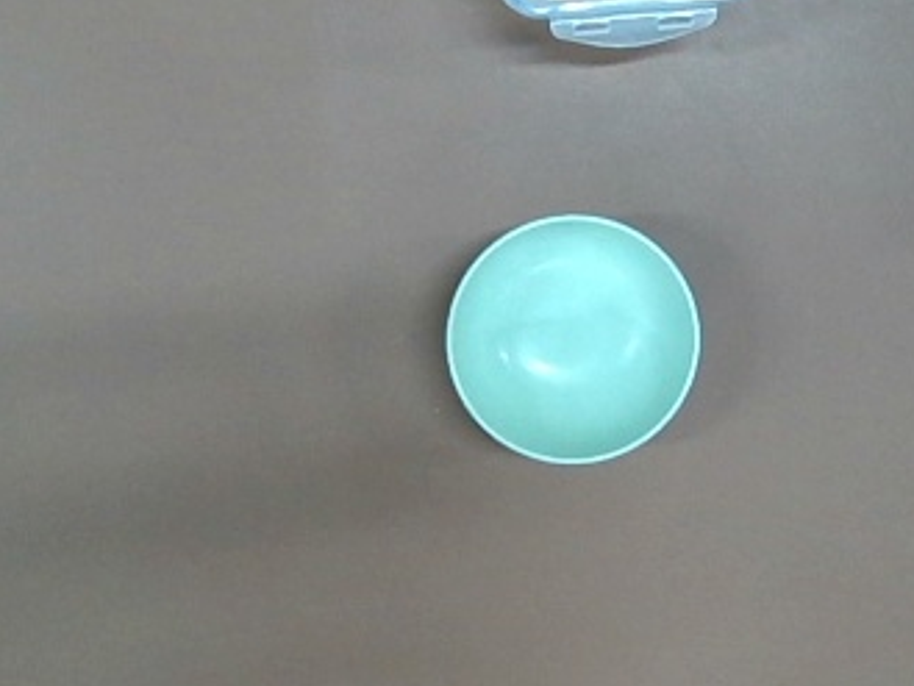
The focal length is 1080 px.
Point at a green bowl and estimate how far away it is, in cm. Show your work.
Position in the image: (573, 323)
Opposite edges: (448, 338), (698, 338)
Span in pixels = 698 - 448 = 250 px
True span ≈ 13.8 cm
Distance from the camera = focal length × true span / span in pixels = 1080 × 13.8 / 250 = 59.6 cm
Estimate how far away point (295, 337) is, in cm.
61.8
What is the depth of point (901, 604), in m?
0.640
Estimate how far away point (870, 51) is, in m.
0.589
